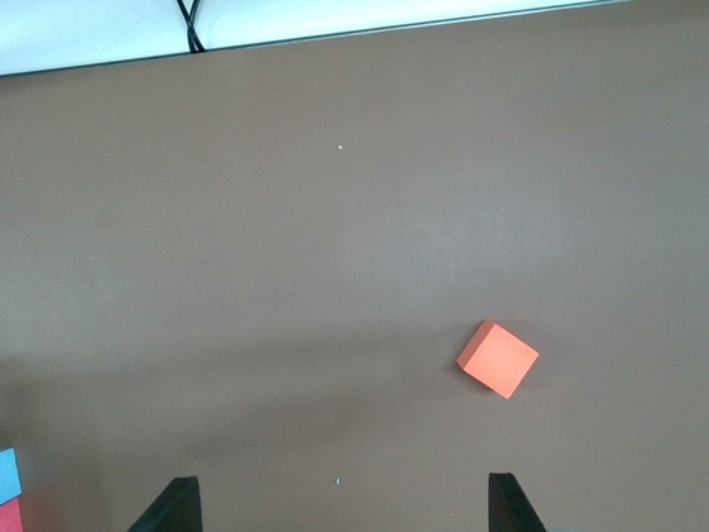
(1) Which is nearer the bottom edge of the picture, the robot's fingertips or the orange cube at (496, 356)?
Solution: the robot's fingertips
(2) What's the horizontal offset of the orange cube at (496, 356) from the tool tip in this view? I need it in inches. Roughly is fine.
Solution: 6 in right
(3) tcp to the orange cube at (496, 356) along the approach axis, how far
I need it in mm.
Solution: 363 mm
